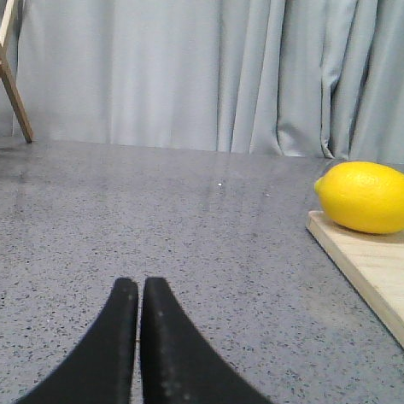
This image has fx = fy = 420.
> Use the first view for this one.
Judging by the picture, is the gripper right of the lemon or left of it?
left
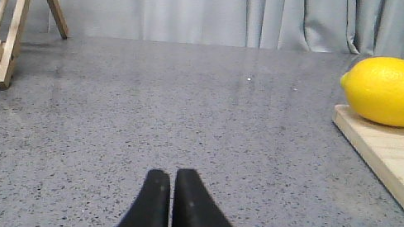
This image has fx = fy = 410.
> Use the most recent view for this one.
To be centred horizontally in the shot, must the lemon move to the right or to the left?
left
